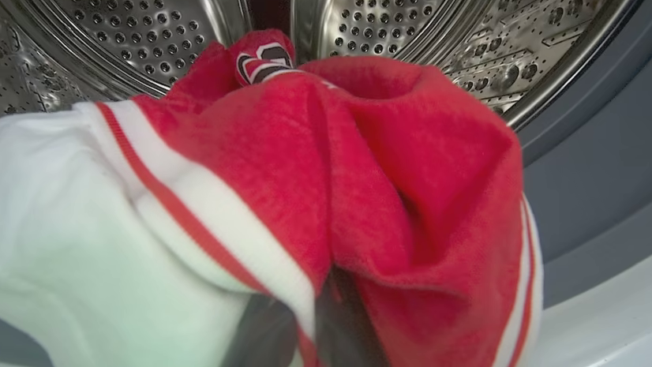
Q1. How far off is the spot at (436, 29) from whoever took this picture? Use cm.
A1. 43.3 centimetres.

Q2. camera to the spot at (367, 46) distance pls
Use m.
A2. Close to 0.440 metres.

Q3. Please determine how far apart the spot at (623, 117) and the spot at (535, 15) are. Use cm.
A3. My estimate is 24.6 centimetres.

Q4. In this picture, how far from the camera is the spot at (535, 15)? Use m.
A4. 0.342 metres or so.

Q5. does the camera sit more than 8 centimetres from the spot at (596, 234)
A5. Yes.

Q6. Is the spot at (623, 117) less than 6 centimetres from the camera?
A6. No.

